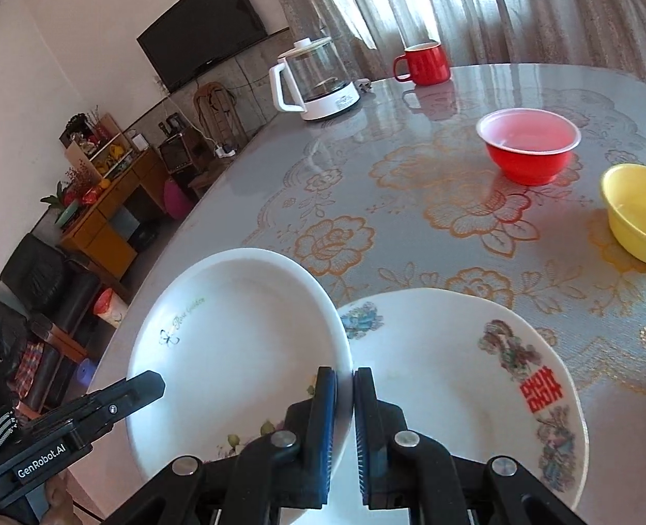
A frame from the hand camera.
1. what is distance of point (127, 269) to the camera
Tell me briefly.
Point (127, 269) sits 99.1 inches from the camera.
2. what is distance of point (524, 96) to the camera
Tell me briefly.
Point (524, 96) sits 16.2 inches from the camera.
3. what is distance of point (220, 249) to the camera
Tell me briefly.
Point (220, 249) sits 16.4 inches from the camera.
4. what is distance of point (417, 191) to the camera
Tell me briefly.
Point (417, 191) sits 13.1 inches from the camera.
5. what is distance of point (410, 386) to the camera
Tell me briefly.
Point (410, 386) sits 7.3 inches from the camera.
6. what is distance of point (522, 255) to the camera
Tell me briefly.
Point (522, 255) sits 8.8 inches from the camera.
